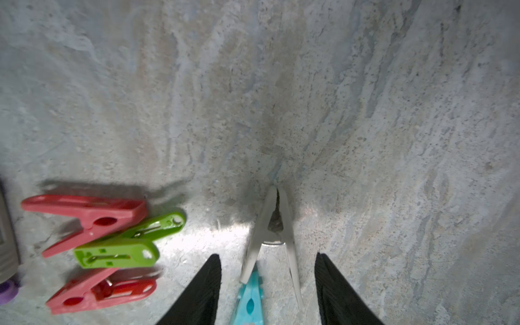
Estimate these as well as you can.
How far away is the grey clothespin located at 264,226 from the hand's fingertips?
2.3 centimetres
